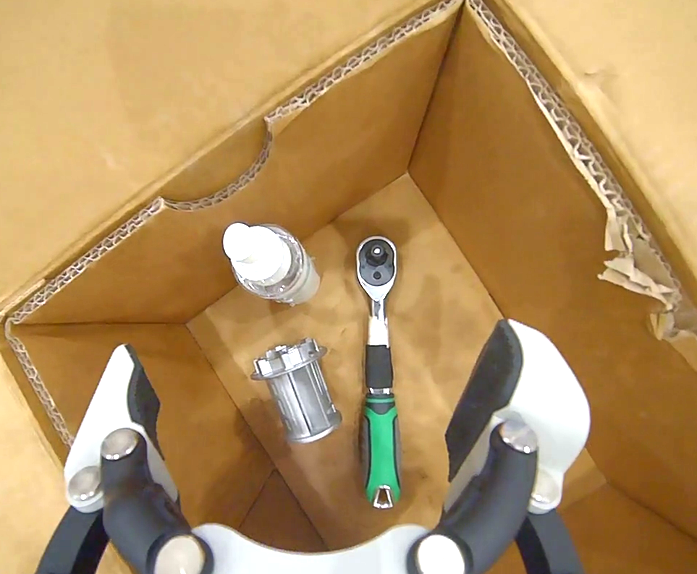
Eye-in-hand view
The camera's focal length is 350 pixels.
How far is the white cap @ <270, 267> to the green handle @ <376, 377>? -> approximately 134 mm
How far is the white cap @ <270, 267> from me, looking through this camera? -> approximately 167 mm
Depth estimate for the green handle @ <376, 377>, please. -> approximately 259 mm
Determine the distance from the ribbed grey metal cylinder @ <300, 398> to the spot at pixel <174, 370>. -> approximately 89 mm
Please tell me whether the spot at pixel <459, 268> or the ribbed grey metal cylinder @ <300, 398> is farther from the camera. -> the spot at pixel <459, 268>
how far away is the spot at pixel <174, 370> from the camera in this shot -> approximately 229 mm
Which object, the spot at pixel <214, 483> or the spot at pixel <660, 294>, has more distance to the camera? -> the spot at pixel <214, 483>
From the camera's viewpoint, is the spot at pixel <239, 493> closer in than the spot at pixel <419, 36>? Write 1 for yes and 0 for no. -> 0
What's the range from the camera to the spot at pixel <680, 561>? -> approximately 185 mm
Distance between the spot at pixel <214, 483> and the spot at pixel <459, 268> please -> approximately 228 mm
